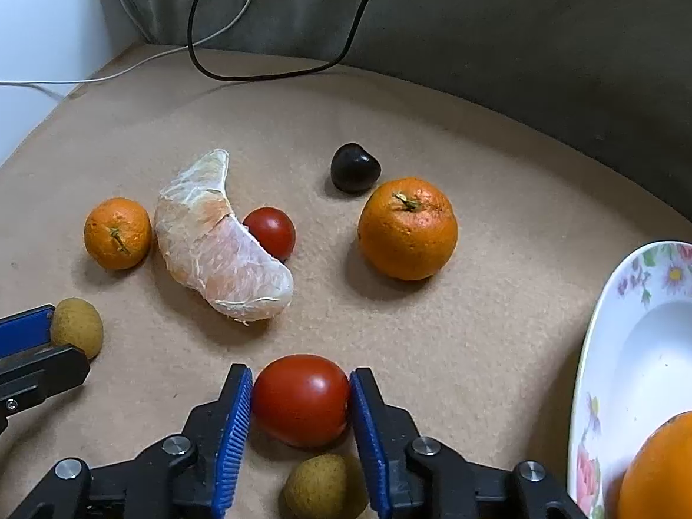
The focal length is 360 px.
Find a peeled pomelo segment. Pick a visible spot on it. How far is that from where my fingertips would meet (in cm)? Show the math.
Where the fingertips would meet: pixel (299, 386), depth ≈ 12.9 cm
Peeled pomelo segment: pixel (217, 250), depth ≈ 14.2 cm
Ahead = object depth - fingertip depth = 14.2 - 12.9 = 1.3 cm
Right of the fingertips ≈ -3.3 cm
Down from the fingertips ≈ -5.1 cm
Straight-line distance = √(ahead² + right² + down²) = √(1.3² + (-3.3)² + (-5.1)²) = 6.2 cm
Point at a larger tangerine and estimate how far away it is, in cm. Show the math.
Position in the image: (407, 236)
Edge pixels: (363, 207), (453, 252)
Apparent span = √((453 - 363)² + (252 - 207)²) = 101 px
Real span ≈ 3.9 cm
Distance = focal length · real span / apparent span = 360 · 3.9 / 101 = 13.9 cm
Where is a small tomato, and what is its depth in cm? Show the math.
Position in the image: (271, 232)
Edge pixels: (255, 209), (292, 251)
Apparent span = √((292 - 255)² + (251 - 209)²) = 56 px
Real span ≈ 2.4 cm
Distance = focal length · real span / apparent span = 360 · 2.4 / 56 = 15.4 cm
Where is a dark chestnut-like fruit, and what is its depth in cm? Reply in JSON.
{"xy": [356, 167], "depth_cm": 16.4}
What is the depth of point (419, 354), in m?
0.132
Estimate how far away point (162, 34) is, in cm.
31.6
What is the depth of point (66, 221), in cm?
20.3
